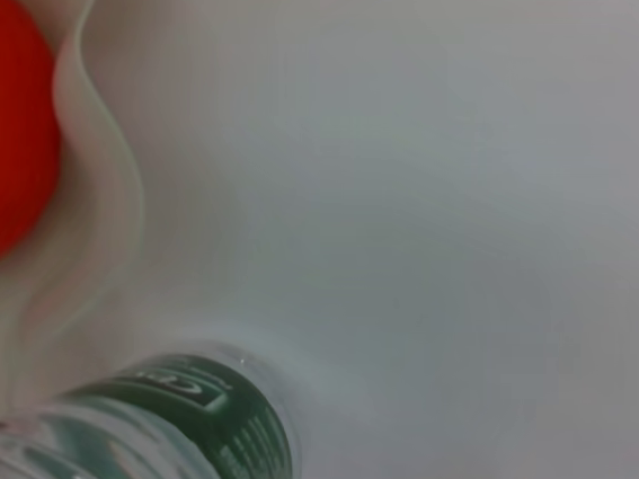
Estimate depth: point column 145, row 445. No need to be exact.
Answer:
About 118 millimetres
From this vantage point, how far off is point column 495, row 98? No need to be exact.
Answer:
About 199 millimetres
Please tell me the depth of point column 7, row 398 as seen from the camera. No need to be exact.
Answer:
About 213 millimetres
